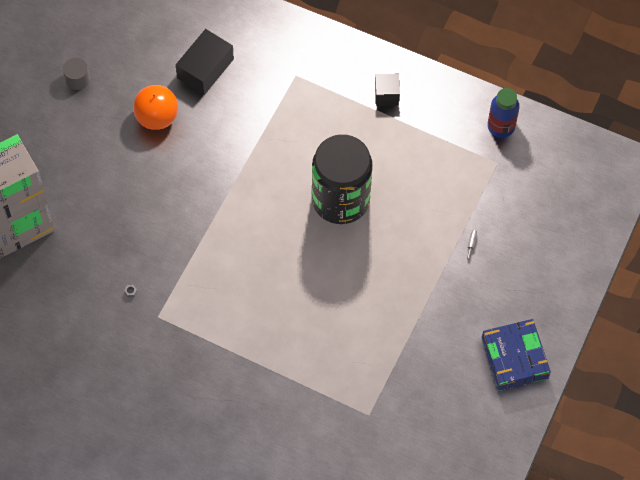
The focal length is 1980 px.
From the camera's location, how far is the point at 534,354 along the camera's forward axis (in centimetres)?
281.9

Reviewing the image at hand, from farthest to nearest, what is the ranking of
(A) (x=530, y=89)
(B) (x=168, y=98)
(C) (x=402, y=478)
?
(A) (x=530, y=89) > (B) (x=168, y=98) > (C) (x=402, y=478)

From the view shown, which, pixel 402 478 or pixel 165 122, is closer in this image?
pixel 402 478

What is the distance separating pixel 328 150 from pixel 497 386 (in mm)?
414

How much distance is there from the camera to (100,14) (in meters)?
3.08

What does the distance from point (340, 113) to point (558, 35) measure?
116.2 cm

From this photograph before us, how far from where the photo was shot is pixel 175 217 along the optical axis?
115.57 inches

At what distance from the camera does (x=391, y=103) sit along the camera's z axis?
301.0 cm

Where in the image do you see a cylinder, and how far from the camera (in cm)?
[76,73], 299.6 cm

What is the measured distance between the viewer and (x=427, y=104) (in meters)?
3.02

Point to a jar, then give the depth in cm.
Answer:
(341, 179), 281.4 cm

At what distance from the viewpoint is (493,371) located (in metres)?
2.83

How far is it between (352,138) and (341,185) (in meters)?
0.07

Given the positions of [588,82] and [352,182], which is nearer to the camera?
[352,182]

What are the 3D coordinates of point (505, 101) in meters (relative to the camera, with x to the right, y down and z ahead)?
(0.273, -0.204, 2.920)

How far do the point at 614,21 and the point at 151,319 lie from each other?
1.57 m

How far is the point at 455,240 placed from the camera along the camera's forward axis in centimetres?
292.4

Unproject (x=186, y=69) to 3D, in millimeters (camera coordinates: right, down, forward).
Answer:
(-201, -257, 2991)

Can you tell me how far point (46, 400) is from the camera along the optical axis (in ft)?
9.23
